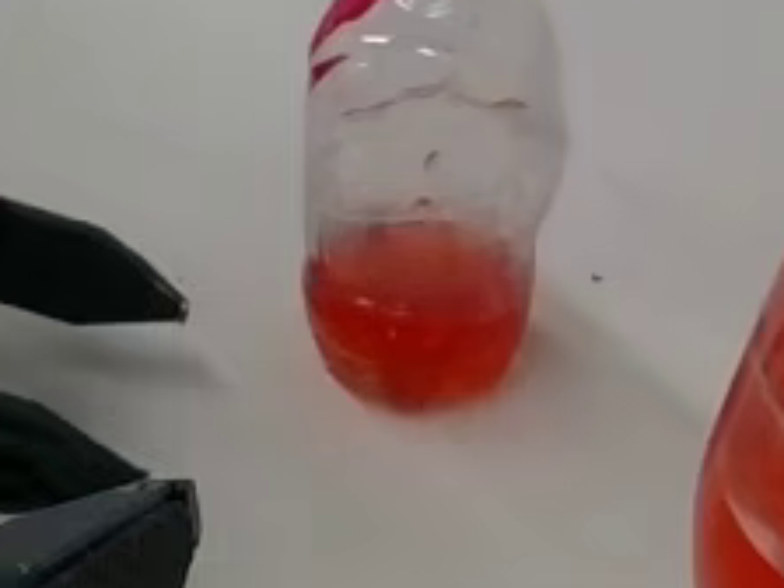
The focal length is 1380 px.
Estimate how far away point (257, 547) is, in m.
0.340
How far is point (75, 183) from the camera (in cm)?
44.0
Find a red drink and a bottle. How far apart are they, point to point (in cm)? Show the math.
Red drink: pixel (414, 302), depth: about 34.7 cm
Bottle: pixel (432, 127), depth: about 31.5 cm
Difference across the image: about 3.9 cm
Depth difference = 34.7 - 31.5 = 3.2 cm
Distance = sqrt(difference across the image^2 + depth difference^2) = sqrt(3.9^2 + 3.2^2) = 5.0 cm
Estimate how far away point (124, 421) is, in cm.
36.7
